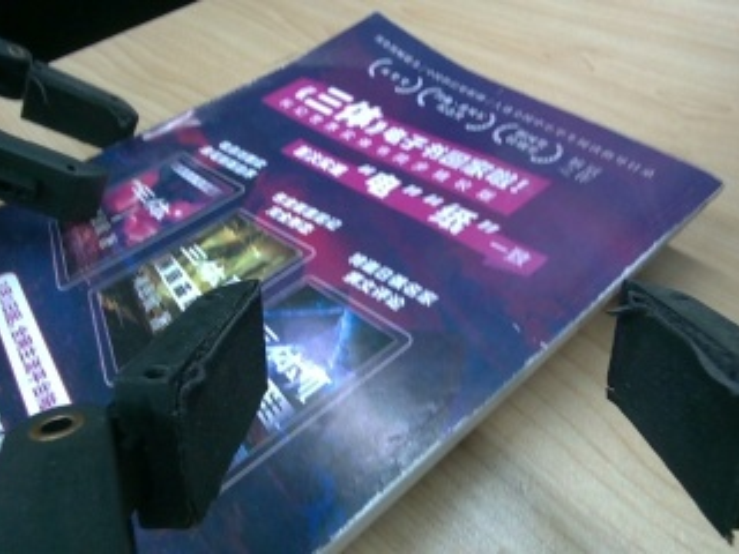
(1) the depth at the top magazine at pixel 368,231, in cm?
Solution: 16.5 centimeters
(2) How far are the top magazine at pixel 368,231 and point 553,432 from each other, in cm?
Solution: 8.5 centimeters
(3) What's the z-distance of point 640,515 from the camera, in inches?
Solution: 5.1 inches
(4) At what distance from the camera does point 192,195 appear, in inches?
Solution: 7.5 inches
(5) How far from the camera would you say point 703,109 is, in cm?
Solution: 24.0 centimeters
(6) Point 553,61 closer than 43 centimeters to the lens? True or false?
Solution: True
